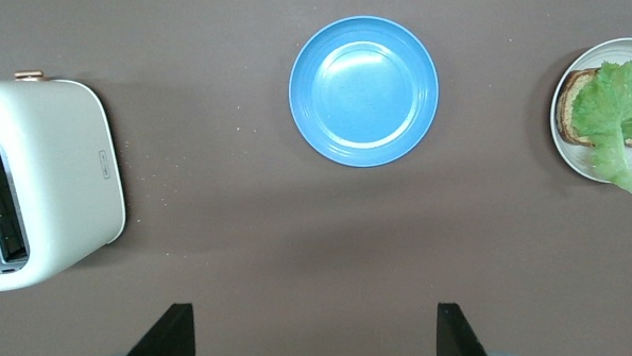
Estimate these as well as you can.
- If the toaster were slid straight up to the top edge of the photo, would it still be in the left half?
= yes
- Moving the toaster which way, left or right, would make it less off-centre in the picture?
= right
